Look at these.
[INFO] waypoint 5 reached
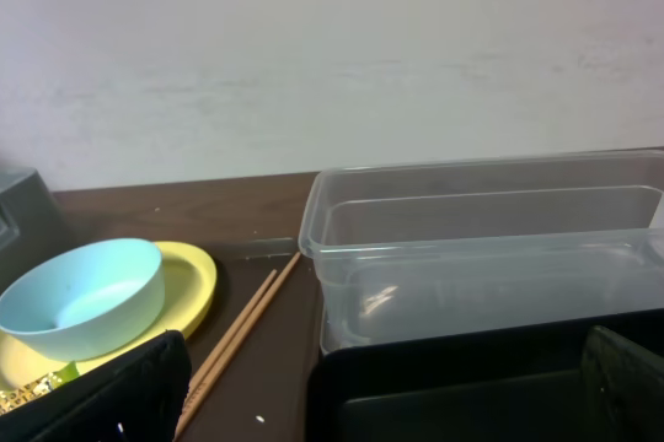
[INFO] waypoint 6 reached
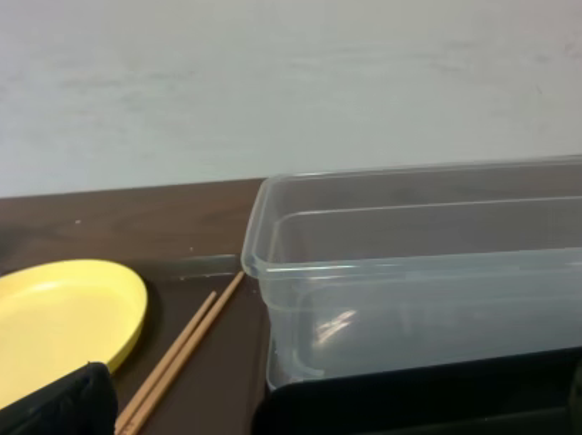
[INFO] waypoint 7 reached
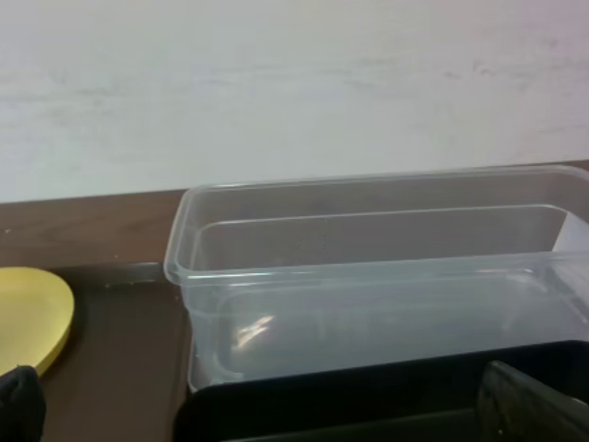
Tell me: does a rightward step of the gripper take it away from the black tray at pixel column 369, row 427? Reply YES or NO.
NO
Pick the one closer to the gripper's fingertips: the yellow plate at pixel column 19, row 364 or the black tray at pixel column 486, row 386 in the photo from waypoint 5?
the black tray
